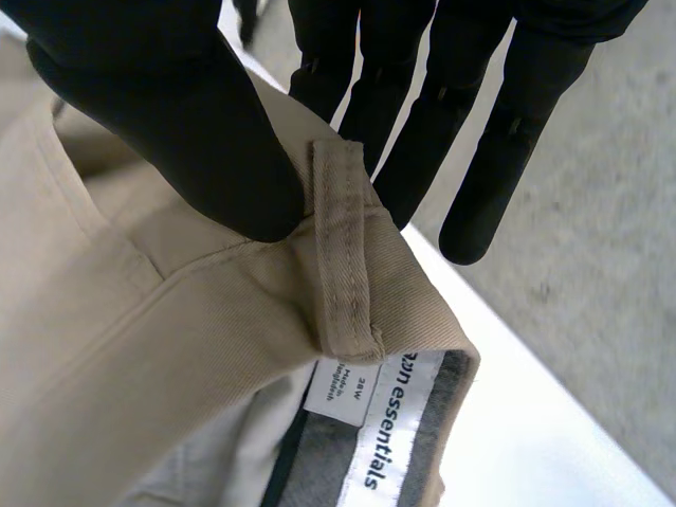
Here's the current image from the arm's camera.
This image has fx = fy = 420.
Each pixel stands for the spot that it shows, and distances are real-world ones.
Q: I want to know how far the point at (524,449) is from the point at (576,207). Roughly is fine.
A: 33cm
Q: Estimate the distance from the camera to the point at (524,449). Roughly is fine.
A: 40cm
Q: Estimate the distance from the camera to the point at (576,207). Roughly is fine.
A: 56cm
Q: Camera-to-point at (589,306) range? Roughly is fine.
A: 56cm
Q: How far from the camera would you say the point at (629,66) is? Roughly is fine.
A: 52cm
